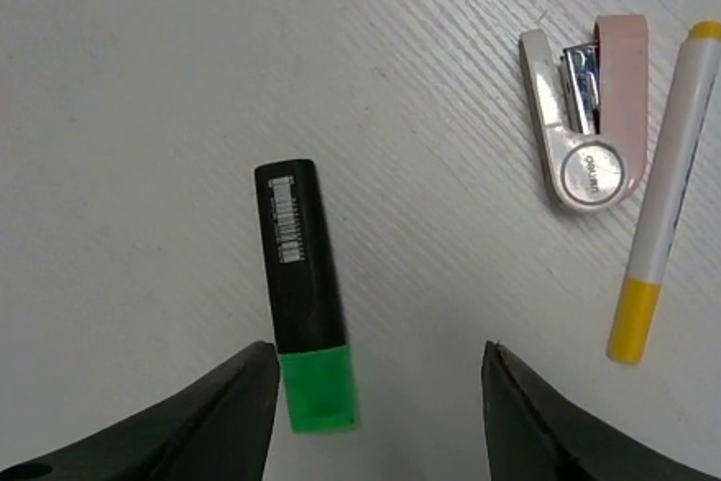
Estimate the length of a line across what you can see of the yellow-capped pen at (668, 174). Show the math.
Real size ~ 12.4 cm
Edge pixels: (620, 362), (708, 22)
Size in the image = sqrt((708 - 620)**2 + (362 - 22)**2) = 351 px
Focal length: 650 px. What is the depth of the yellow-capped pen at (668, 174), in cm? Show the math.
Distance = focal length * real size / size in the image = 650 * 12.4 / 351 = 23.0 cm
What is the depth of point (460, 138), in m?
0.243
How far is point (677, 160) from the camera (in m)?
0.229
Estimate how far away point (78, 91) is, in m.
0.265
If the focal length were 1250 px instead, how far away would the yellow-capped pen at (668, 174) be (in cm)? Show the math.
Distance = focal length * real size / size in the image = 1250 * 12.4 / 351 = 44.2 cm
